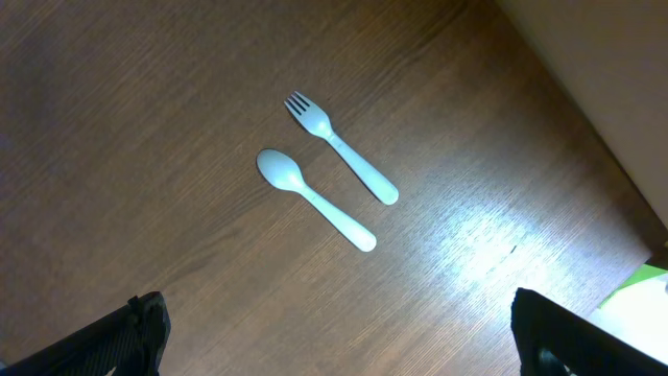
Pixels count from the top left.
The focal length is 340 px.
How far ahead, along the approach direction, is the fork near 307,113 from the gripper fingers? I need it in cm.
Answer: 27.9 centimeters
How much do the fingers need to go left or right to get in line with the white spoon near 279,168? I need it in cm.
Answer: left by 5.6 centimeters
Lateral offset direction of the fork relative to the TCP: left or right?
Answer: left
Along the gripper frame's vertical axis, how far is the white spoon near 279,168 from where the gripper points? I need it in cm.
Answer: down by 5.8 centimeters
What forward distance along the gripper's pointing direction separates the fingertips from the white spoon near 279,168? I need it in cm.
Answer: 25.6 centimeters
